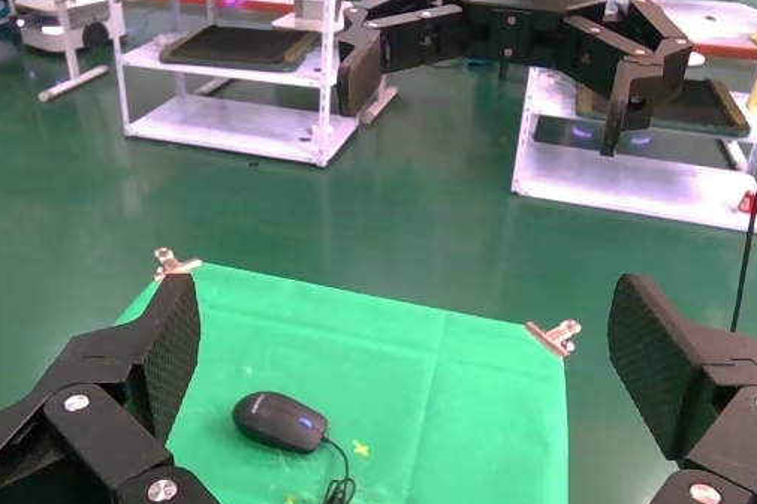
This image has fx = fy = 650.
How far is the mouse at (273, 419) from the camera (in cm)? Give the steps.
Real span ≈ 9.8 cm
Endpoints: (234, 406), (324, 436)
Span in the image = √((324 - 234)² + (436 - 406)²) = 95 px
Distance from the camera = focal length × real span / span in the image = 650 × 9.8 / 95 = 67.1 cm
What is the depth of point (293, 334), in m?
0.82
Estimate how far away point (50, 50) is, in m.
3.39
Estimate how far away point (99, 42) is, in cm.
348.0
